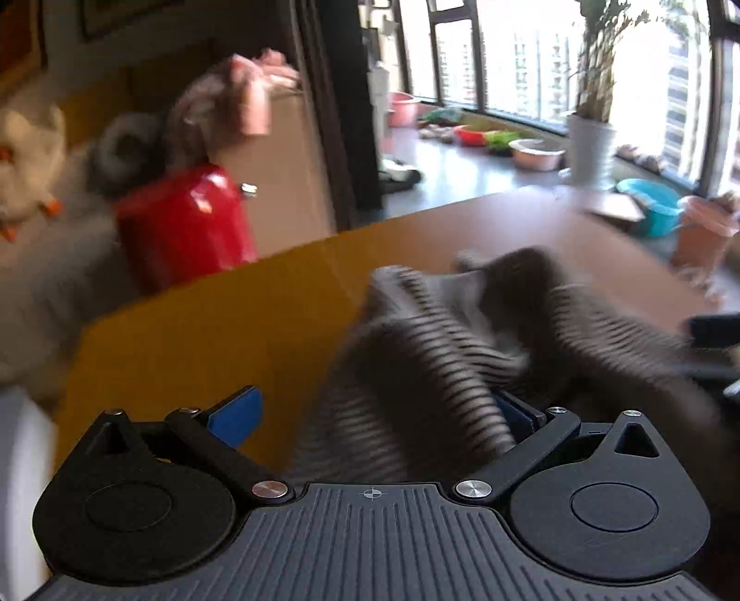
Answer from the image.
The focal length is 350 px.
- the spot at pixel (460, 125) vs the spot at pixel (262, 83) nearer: the spot at pixel (262, 83)
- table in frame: yes
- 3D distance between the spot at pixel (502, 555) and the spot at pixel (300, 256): 11.0 inches
